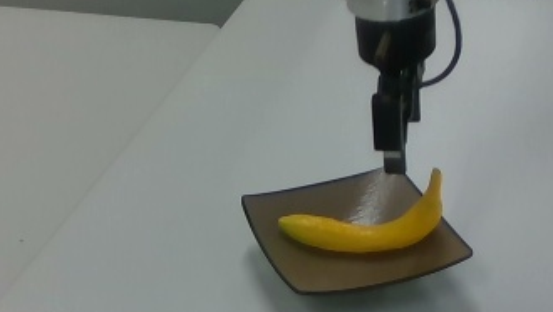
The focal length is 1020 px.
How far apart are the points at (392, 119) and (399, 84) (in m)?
0.04
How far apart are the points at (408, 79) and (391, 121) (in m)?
0.06
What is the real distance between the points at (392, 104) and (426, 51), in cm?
6.1
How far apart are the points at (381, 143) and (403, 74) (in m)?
0.07
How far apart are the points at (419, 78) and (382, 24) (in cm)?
9.8
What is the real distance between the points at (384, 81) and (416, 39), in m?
0.05
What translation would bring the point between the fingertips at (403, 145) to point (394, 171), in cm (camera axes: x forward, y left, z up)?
-4.2, 1.7, -3.2
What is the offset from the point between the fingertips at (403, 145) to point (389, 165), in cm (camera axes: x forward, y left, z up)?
-4.7, 2.3, -2.5
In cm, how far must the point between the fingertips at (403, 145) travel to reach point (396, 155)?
6.3
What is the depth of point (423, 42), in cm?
95.6
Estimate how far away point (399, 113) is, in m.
0.96
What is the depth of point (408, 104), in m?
1.00
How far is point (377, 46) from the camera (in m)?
0.96
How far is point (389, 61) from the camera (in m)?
0.96
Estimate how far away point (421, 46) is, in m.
0.96
